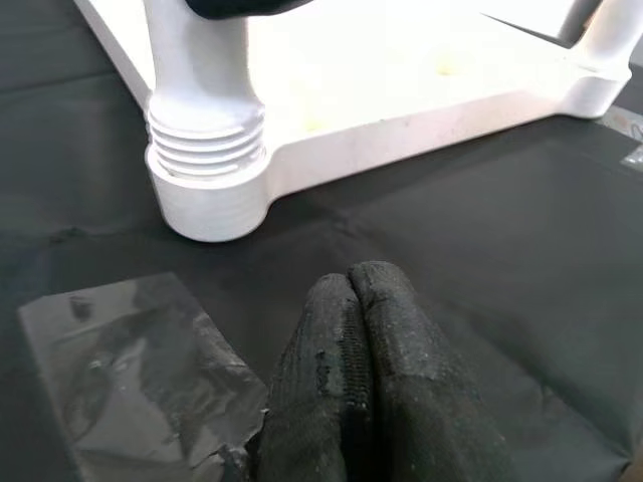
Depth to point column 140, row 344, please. 15.3 cm.
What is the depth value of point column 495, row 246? 21.3 cm.
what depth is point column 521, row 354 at 16.4 cm.
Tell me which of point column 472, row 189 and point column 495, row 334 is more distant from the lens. Point column 472, row 189.
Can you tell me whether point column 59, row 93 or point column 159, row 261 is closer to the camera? Point column 159, row 261.
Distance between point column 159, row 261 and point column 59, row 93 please 20.4 cm.
